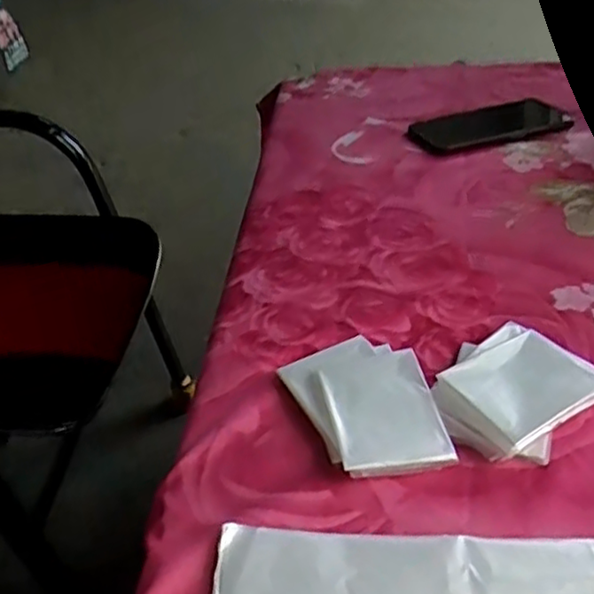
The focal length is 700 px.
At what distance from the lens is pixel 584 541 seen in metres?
0.35

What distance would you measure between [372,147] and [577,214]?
8.49 inches

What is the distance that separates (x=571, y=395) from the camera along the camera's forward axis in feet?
1.32

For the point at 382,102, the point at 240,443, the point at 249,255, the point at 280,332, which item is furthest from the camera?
the point at 382,102

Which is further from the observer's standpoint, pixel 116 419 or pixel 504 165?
pixel 116 419

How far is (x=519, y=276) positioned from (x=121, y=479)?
78.3 cm

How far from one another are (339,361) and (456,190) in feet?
0.83

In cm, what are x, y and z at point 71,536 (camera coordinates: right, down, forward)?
(-32.9, 35.0, 100.7)

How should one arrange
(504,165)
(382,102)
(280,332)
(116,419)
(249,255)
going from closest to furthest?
(280,332) → (249,255) → (504,165) → (382,102) → (116,419)

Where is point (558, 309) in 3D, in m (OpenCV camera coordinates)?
(0.184, 0.009, 0.496)

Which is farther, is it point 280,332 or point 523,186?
point 523,186

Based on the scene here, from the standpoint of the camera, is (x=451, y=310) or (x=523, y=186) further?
(x=523, y=186)

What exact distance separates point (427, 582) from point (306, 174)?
17.00 inches

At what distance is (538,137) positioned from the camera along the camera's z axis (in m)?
0.70

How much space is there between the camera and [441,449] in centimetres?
38.6

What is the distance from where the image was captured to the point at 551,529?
0.36 metres

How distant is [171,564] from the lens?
35.3 cm

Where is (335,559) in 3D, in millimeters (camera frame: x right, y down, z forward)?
(19, 129, 343)

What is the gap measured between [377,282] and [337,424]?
15.9 centimetres

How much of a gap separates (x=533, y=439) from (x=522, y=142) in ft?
1.30

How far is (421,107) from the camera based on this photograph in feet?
2.51

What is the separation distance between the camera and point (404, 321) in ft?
1.60

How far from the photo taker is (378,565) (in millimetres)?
340
